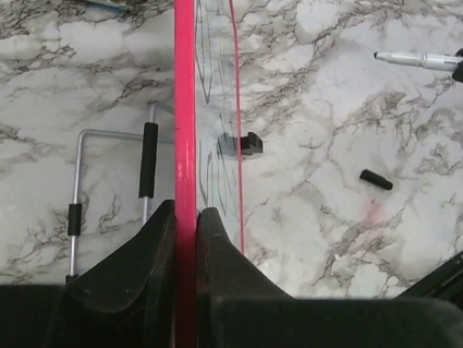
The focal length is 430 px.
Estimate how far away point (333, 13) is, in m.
0.516
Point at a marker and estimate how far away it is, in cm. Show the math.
Position in the image: (439, 62)
Edge pixels: (374, 55), (459, 64)
Apparent size = √((459 − 374)² + (64 − 55)²) = 85 px
Actual size ≈ 5.0 cm
Distance = focal length × actual size ÷ apparent size = 430 × 5.0 ÷ 85 = 25.3 cm
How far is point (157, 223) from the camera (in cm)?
11.9
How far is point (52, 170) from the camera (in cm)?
35.6
